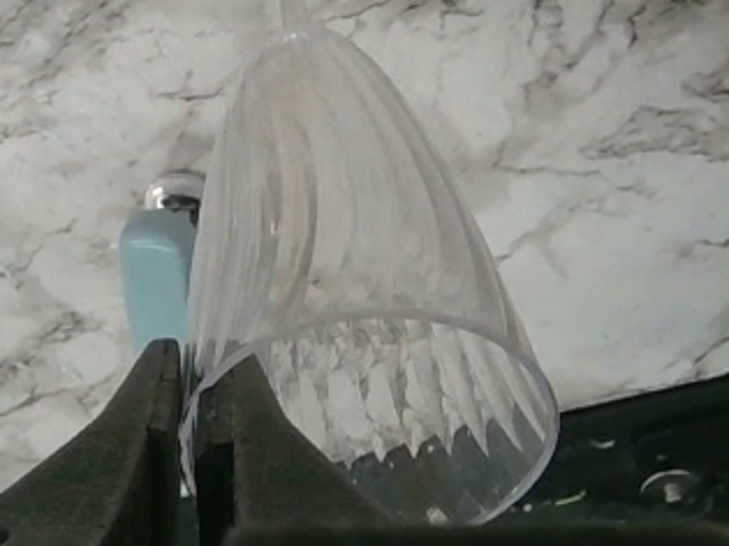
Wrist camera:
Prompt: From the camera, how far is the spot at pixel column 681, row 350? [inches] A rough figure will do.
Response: about 15 in

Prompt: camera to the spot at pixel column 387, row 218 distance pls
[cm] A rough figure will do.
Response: about 16 cm

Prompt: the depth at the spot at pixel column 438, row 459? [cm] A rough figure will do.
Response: about 15 cm

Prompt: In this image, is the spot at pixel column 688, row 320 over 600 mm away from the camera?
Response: no

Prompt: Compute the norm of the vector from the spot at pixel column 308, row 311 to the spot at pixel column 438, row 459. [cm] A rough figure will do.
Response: about 3 cm

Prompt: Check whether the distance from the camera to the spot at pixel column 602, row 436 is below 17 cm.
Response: no

